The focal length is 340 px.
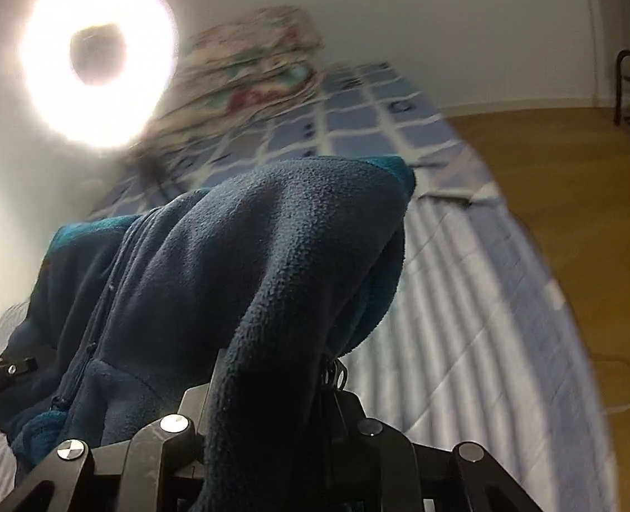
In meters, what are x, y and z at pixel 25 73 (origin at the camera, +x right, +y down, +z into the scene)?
(-0.501, -0.345, 0.389)

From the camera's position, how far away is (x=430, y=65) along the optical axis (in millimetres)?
1303

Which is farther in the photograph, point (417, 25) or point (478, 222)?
point (417, 25)

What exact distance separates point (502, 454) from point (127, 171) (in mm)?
1203

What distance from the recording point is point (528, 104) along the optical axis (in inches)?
53.59

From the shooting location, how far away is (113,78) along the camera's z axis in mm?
481

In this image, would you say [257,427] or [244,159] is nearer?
[257,427]

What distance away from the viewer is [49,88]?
437mm

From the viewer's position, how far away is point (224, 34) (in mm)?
777

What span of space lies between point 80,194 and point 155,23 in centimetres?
69.5

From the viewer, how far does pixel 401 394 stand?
23.3 cm

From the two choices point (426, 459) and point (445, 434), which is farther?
point (445, 434)

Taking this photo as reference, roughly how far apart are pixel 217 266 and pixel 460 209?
13.36 inches

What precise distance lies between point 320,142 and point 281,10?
0.537 m

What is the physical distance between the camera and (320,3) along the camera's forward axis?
113.1 cm

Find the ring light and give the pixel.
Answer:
(99, 56)

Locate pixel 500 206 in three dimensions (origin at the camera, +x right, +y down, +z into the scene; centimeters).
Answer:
(23.9, -6.3, 39.2)

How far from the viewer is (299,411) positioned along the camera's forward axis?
0.072 metres
